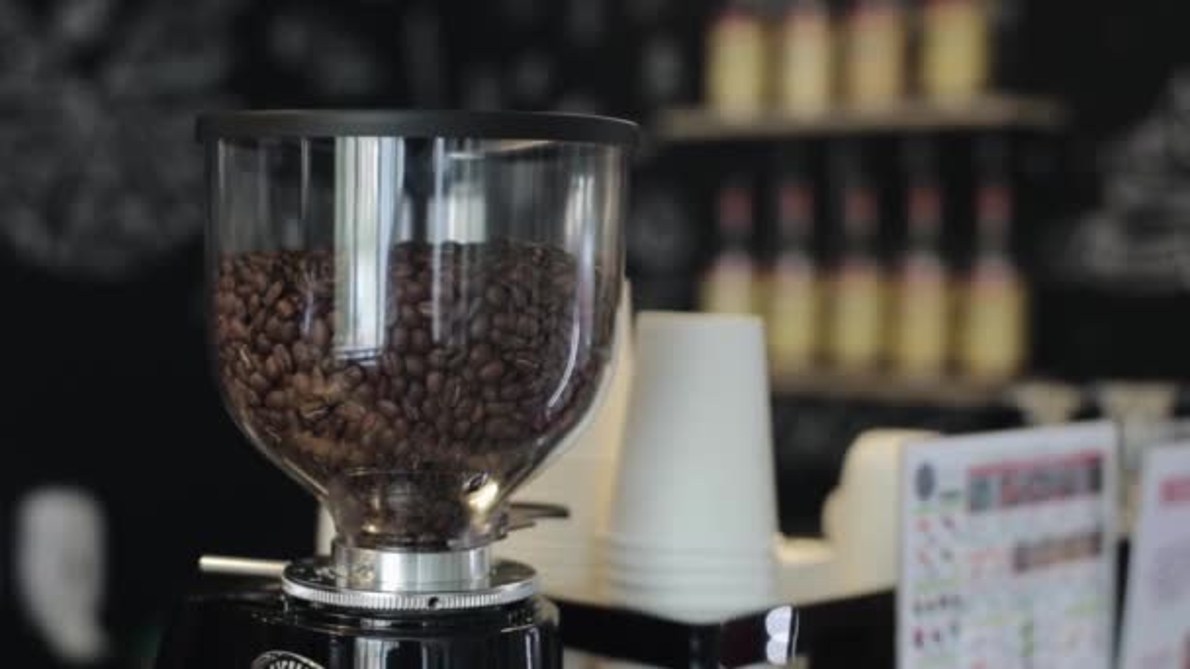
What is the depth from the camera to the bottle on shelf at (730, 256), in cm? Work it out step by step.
Edge pixels: (729, 182), (728, 312)
Actual size across the line of sight: about 29.9 cm
Apparent size = sqrt((729 - 728)^2 + (312 - 182)^2) = 130 px
Focal length: about 1690 px
Depth = focal length * actual size / apparent size = 1690 * 29.9 / 130 = 388.7 cm
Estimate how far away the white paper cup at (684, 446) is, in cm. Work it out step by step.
Edge pixels: (693, 313), (693, 549)
Actual size across the line of sight: about 15.7 cm
Apparent size = 549 - 313 = 236 px
Depth = focal length * actual size / apparent size = 1690 * 15.7 / 236 = 112.4 cm
